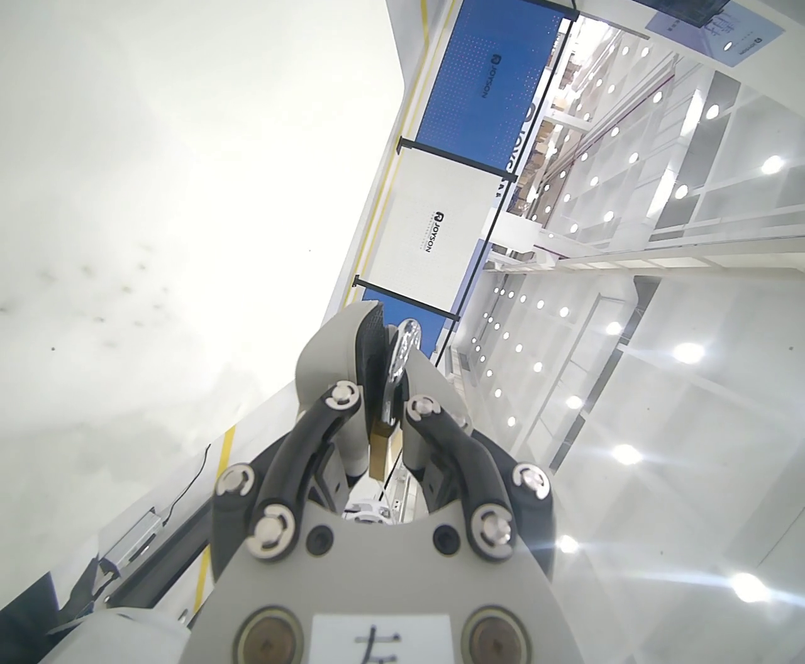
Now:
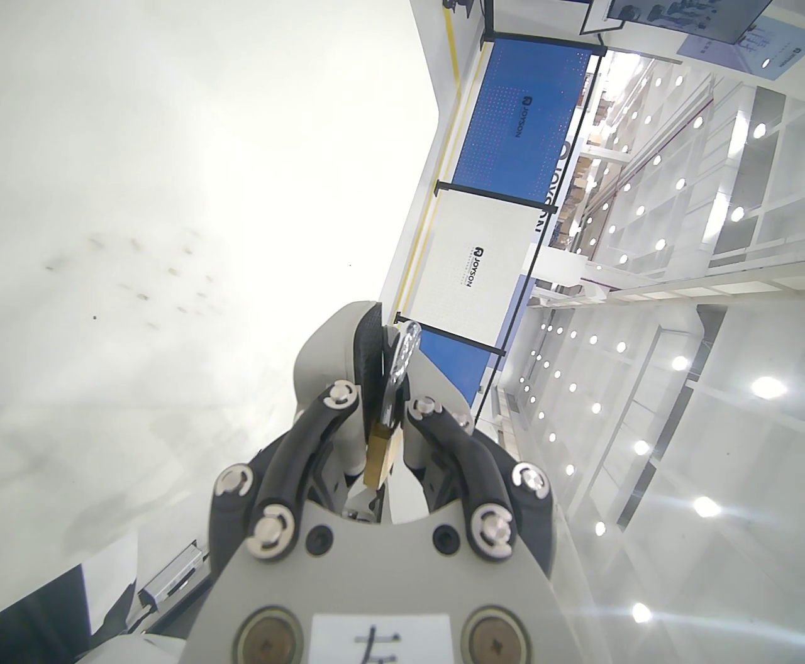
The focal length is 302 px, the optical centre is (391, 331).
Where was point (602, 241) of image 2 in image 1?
[556, 209]
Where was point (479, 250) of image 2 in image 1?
[439, 215]
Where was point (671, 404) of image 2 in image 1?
[602, 365]
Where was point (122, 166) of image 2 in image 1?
[66, 195]
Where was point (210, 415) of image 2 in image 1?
[172, 414]
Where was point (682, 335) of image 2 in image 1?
[618, 303]
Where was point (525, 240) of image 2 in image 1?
[485, 205]
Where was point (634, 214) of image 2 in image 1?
[588, 185]
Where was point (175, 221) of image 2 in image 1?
[126, 240]
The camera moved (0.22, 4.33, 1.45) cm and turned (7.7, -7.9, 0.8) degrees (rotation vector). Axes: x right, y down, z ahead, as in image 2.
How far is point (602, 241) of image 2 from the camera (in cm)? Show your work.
In image 1: (556, 209)
Lens distortion: small
With the camera's turn undone = (556, 209) rotated by (-7.7, 7.9, -0.8) degrees = (604, 243)
Shift in x = 604 − 602 = 2 px, too small to triangulate
Depth ≈ 741.4 cm
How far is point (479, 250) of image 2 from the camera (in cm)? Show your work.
In image 1: (439, 215)
Lens distortion: small
With the camera's turn undone = (439, 215) rotated by (-7.7, 7.9, -0.8) degrees = (479, 256)
Shift in y = 256 − 250 = 6 px, too small to triangulate
Depth ≈ 300.1 cm
